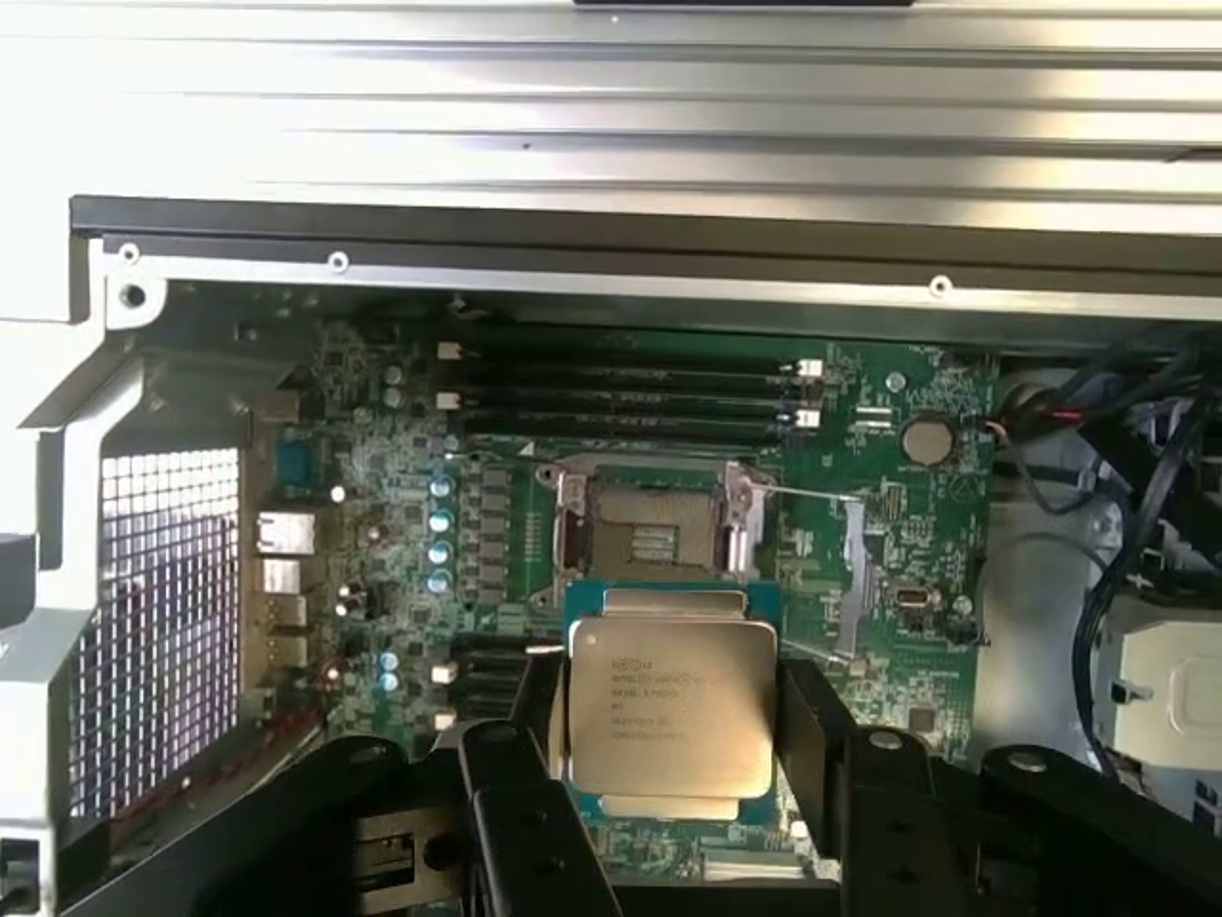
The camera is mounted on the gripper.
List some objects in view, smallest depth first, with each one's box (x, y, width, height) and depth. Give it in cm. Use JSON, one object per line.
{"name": "black cable bundle", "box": [1001, 323, 221, 120], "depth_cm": 31.2}
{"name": "green motherboard", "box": [273, 313, 724, 564], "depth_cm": 33.0}

